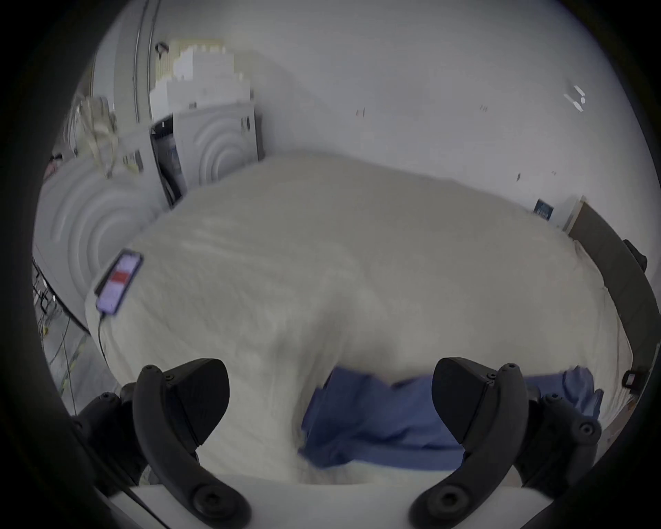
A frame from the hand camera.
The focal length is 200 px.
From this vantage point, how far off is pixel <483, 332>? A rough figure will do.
26 centimetres
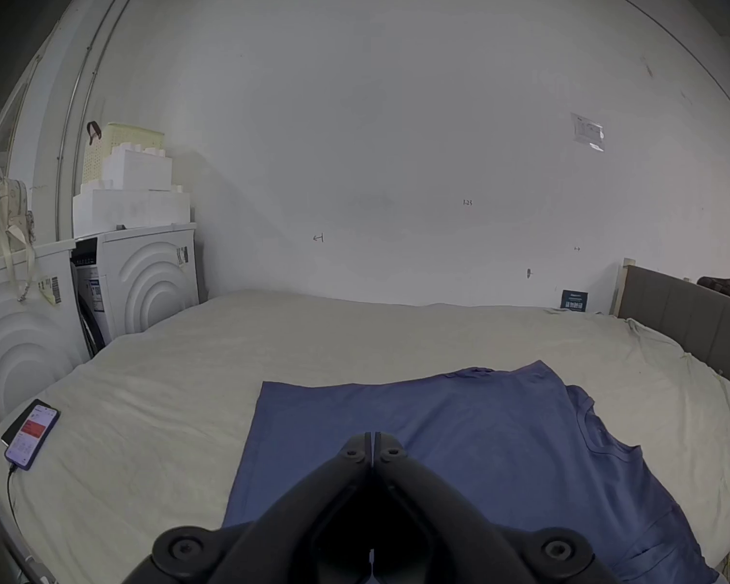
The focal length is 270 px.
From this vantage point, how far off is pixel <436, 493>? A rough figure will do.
6 centimetres
